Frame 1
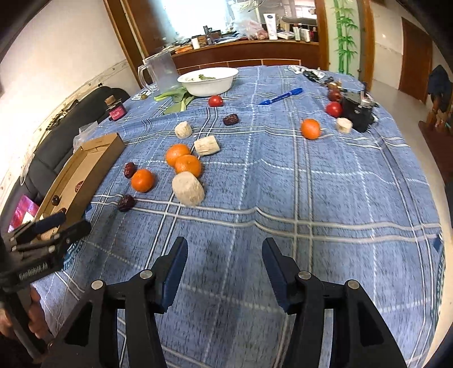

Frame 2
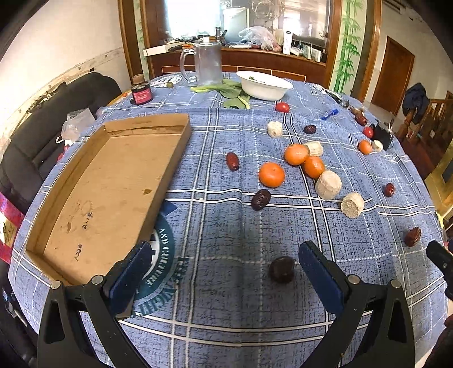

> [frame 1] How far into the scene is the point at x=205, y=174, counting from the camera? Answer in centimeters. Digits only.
22.7
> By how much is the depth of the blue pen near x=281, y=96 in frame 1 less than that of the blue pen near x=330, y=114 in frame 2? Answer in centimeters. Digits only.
5.7
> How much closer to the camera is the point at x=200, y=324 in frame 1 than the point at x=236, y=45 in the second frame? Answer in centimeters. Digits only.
64.7
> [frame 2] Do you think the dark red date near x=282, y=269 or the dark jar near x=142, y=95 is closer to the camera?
dark red date
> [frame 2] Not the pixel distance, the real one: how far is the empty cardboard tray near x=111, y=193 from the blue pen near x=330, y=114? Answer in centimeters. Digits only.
51.1
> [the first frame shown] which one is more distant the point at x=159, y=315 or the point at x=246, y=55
point at x=246, y=55
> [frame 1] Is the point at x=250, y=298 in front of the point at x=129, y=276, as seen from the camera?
yes
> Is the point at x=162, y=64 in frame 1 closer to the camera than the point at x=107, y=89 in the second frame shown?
yes
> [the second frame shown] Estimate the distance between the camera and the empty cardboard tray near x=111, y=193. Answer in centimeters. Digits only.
21.3
